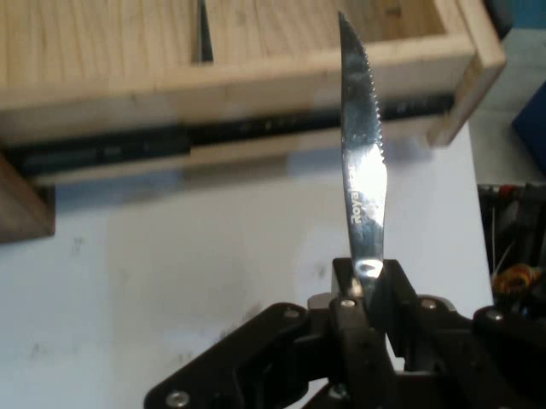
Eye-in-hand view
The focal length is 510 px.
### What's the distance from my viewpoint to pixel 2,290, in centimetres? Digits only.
37.1

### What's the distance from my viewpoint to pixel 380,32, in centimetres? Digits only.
43.4

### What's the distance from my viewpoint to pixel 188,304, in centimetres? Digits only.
37.3

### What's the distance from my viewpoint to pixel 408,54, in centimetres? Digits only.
32.4

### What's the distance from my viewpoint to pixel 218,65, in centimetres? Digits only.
31.1

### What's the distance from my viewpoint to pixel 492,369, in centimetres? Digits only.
10.3

